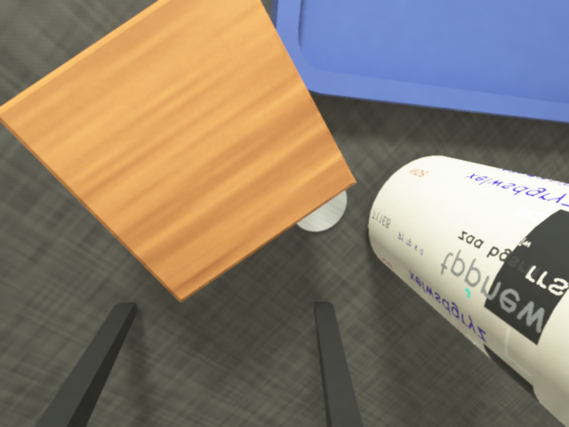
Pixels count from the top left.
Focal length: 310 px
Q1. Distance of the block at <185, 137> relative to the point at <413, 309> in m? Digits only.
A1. 0.144

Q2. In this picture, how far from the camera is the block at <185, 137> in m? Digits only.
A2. 0.061

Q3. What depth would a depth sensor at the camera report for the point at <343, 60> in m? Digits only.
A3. 0.108

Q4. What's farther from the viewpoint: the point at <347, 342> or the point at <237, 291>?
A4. point at <347, 342>

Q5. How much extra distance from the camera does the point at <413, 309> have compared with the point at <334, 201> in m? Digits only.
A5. 0.032

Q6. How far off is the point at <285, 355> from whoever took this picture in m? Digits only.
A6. 0.149

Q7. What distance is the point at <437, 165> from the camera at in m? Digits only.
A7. 0.114

